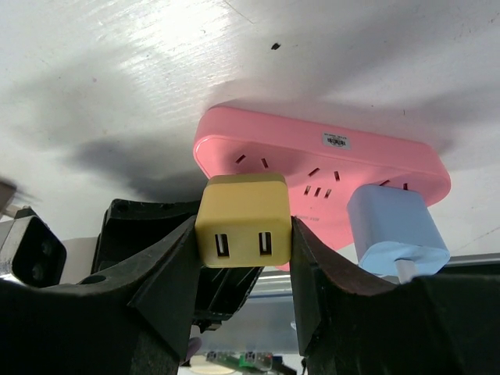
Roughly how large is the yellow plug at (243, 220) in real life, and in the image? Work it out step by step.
Actual size ≈ 3.9 cm
Edge pixels: (194, 223), (289, 219)
Size in the image = √((289 - 194)² + (223 - 219)²) = 95 px
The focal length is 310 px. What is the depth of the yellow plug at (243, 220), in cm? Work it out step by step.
Distance from the camera = focal length × actual size / size in the image = 310 × 3.9 / 95 = 12.7 cm
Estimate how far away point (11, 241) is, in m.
0.17
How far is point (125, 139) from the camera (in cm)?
20.9
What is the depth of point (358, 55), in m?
0.15
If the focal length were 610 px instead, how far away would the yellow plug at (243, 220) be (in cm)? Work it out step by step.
Distance from the camera = focal length × actual size / size in the image = 610 × 3.9 / 95 = 25.0 cm
